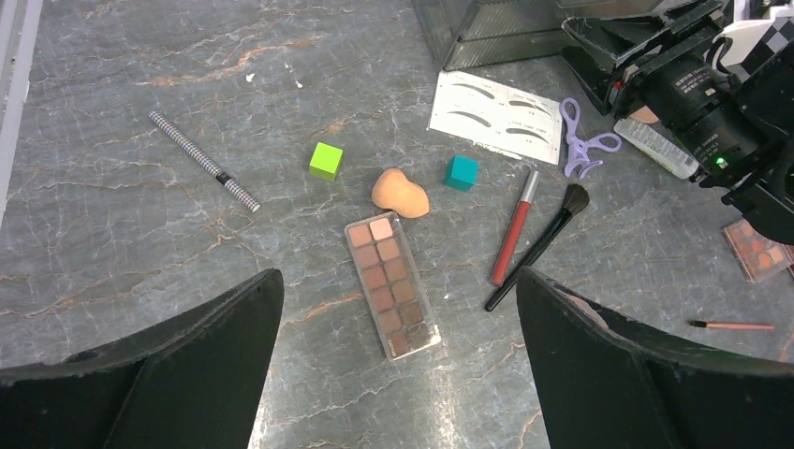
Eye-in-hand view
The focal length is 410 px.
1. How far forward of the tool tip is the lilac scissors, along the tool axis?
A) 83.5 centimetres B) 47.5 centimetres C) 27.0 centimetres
C)
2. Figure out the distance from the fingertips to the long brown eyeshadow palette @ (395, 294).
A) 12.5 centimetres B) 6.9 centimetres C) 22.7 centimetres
C)
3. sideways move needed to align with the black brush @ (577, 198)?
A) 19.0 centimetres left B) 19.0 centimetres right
B)
